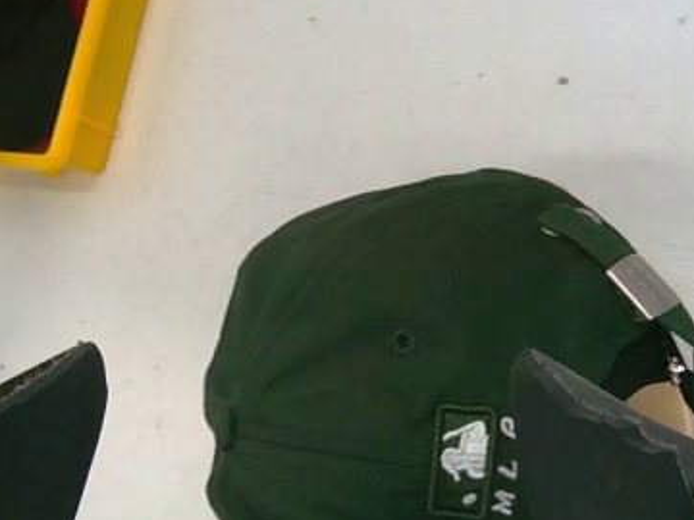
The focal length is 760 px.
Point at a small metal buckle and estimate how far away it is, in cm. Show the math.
Position in the image: (635, 278)
Edge pixels: (619, 260), (666, 313)
Apparent span = sqrt((666 - 619)**2 + (313 - 260)**2) = 71 px
Physical span ~ 2.2 cm
Distance from the camera = focal length * physical span / apparent span = 760 * 2.2 / 71 = 23.5 cm
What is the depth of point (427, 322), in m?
0.23
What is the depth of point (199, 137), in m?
0.61
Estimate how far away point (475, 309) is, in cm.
22.8
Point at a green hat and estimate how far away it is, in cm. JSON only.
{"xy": [382, 316], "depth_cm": 22.9}
